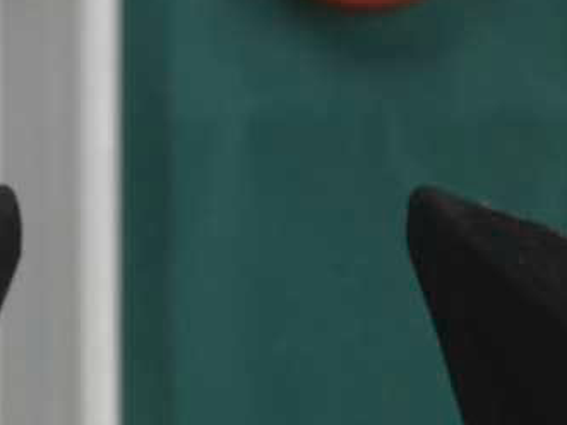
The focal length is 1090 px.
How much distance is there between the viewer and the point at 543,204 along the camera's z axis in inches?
13.43

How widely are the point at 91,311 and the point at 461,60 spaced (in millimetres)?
138

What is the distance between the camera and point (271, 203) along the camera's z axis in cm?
33.8

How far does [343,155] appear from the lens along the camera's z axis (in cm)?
33.9

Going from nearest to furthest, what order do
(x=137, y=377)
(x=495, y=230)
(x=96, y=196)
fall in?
(x=495, y=230)
(x=96, y=196)
(x=137, y=377)

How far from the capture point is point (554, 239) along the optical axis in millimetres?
135

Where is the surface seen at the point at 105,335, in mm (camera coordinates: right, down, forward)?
(-49, 33, 296)

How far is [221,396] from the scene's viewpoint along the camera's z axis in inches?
13.23

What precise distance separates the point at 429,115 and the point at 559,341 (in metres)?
0.236

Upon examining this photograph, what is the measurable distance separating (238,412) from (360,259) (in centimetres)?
6.0

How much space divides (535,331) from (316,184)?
0.738ft

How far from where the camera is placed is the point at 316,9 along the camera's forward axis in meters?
0.340

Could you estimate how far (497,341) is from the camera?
13.1cm

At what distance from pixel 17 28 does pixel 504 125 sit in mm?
155

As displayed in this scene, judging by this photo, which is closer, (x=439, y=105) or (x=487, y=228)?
(x=487, y=228)

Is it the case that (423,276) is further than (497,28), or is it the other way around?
(497,28)

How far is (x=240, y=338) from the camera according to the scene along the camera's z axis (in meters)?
0.337

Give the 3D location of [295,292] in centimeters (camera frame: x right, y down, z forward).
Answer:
(0.4, 2.5, 33.8)

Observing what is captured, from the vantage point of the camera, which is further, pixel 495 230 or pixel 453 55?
pixel 453 55

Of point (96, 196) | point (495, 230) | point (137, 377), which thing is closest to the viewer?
point (495, 230)

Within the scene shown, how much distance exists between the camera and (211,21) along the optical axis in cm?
33.9

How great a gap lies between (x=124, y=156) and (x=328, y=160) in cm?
6.3

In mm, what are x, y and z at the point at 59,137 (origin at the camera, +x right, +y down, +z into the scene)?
(-69, -23, 331)
